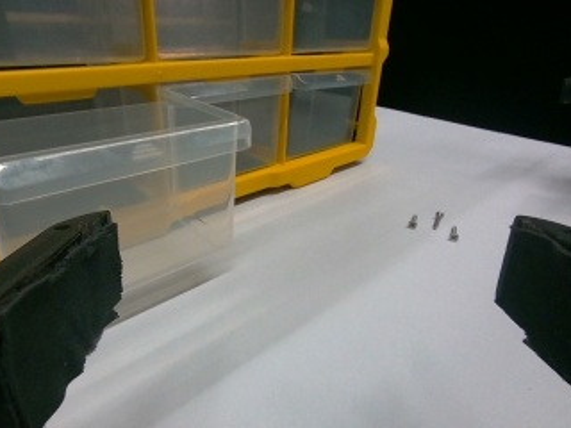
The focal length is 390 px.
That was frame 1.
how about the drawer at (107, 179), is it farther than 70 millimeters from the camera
yes
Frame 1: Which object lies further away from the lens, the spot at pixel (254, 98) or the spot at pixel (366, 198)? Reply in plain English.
Probably the spot at pixel (366, 198).
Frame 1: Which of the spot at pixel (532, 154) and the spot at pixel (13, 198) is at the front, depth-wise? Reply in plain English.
I'd say the spot at pixel (13, 198).
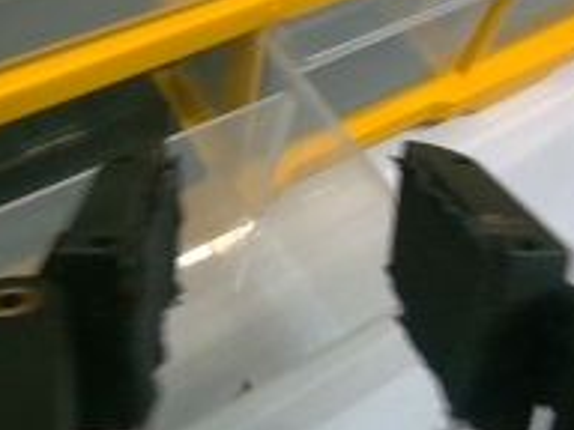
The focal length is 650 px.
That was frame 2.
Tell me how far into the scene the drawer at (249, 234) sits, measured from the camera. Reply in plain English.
Roughly 265 millimeters.
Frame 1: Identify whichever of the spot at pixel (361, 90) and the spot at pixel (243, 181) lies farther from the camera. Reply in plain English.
The farther one is the spot at pixel (361, 90).
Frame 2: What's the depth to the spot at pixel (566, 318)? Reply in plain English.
It's 78 millimeters away.
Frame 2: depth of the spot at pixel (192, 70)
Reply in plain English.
It's 248 millimeters away.
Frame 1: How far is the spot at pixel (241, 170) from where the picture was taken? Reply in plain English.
330 millimeters, roughly.
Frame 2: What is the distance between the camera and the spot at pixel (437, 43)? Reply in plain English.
Roughly 267 millimeters.
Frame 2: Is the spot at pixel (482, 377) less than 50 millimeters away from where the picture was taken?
no
